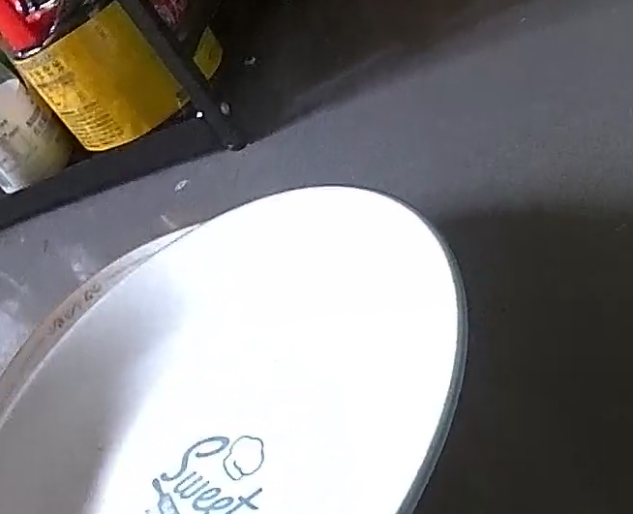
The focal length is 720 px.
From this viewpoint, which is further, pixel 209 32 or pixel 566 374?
pixel 209 32

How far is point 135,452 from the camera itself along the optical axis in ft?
0.703

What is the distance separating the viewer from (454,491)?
0.209 meters

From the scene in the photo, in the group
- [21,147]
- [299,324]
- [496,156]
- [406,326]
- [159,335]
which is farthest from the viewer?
[21,147]

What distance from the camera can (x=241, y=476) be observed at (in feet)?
0.608

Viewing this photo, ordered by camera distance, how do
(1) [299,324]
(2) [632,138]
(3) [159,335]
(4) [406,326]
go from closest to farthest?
(4) [406,326] → (1) [299,324] → (3) [159,335] → (2) [632,138]

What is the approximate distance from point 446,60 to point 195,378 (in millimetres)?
216

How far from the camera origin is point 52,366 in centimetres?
23.2

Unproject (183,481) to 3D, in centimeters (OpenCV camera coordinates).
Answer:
(-3.9, 6.4, 19.6)

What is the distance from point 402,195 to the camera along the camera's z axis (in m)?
0.300

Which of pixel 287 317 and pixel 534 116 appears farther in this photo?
pixel 534 116

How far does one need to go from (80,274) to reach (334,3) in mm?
228

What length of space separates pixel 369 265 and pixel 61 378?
4.52 inches

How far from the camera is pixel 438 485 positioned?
21.3 centimetres

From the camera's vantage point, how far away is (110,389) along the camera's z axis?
0.230m

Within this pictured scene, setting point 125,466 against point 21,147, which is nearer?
point 125,466

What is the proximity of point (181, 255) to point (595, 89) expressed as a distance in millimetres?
191

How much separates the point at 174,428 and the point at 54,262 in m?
0.215

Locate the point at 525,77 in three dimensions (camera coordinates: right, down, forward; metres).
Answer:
(0.095, -0.085, 0.316)

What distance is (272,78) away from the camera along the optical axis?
1.341 ft

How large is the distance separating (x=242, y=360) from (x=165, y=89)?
0.665ft

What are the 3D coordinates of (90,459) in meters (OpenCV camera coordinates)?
(-0.075, 0.064, 0.220)

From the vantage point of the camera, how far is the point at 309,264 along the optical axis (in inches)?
8.14
